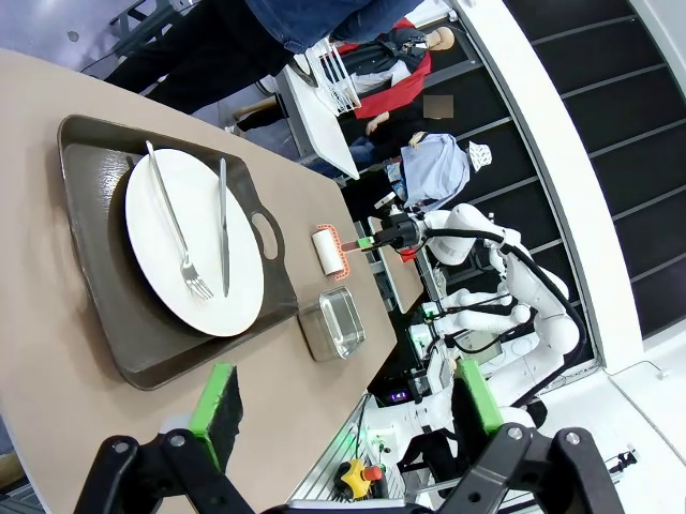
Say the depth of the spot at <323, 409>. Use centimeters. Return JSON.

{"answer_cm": 64.2}

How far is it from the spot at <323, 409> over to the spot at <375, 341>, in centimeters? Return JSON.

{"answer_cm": 43.7}

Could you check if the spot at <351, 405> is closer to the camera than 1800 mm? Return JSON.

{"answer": true}

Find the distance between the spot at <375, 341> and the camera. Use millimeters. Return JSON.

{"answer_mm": 1059}

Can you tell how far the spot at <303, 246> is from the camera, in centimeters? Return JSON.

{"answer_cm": 83.1}

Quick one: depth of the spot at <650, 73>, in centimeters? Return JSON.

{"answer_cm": 337.7}

